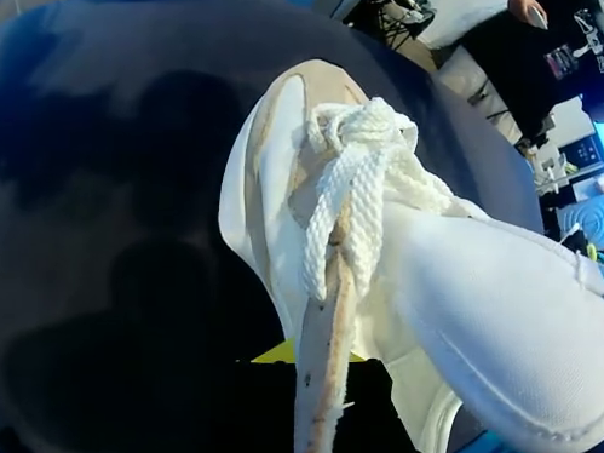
> What's the distance from my viewpoint to the spot at pixel (142, 371)?
5.0 inches
> What's the depth to the spot at pixel (183, 105)?
7.3 inches
> Distance from the spot at pixel (510, 162) to the spot at pixel (104, 135)?
29.0 inches
> Is the spot at pixel (211, 204) in front of the spot at pixel (510, 162), as seen from the camera? Write 1 for yes and 0 for no.
1
> Work out how far the spot at pixel (304, 61) is from the camera's viewpoint.
9.9 inches
> depth of the spot at pixel (104, 135)
6.0 inches
> Any idea how far the spot at pixel (142, 371) is from the spot at pixel (183, 105)?
8.2 inches
> What distance separates the spot at pixel (166, 239) from the camera?
6.2 inches
